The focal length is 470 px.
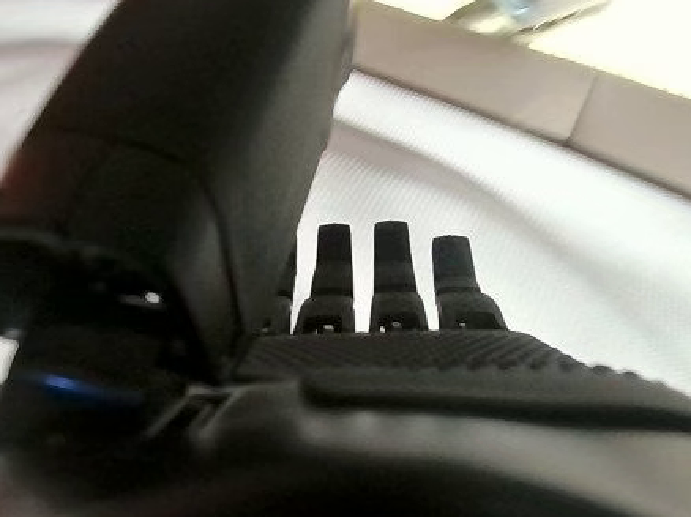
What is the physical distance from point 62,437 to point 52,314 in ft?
0.043

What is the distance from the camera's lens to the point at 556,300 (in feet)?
1.009

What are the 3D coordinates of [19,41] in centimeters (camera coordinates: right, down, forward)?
(-28.3, -18.8, 39.0)

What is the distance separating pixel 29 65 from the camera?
38.3 cm

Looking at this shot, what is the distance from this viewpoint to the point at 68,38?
396 mm

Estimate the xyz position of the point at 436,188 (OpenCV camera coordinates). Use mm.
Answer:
(63, -50, 333)

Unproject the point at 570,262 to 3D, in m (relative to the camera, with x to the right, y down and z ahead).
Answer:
(0.145, 0.002, 0.319)

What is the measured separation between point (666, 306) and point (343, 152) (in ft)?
0.759

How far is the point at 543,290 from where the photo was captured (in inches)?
12.19

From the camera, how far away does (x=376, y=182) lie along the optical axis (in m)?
0.336

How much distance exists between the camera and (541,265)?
1.038 ft

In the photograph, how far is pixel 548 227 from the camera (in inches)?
12.99

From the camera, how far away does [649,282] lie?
315 millimetres

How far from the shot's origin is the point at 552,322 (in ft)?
0.991
